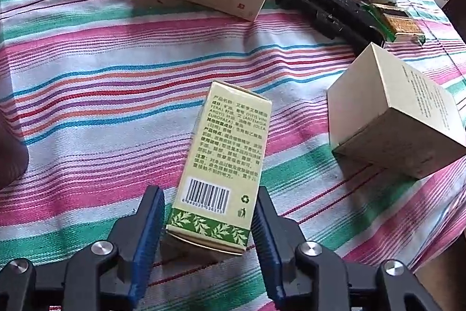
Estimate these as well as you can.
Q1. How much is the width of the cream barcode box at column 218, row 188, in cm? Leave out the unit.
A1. 3

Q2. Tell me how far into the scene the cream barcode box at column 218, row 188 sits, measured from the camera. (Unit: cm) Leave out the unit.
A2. 10

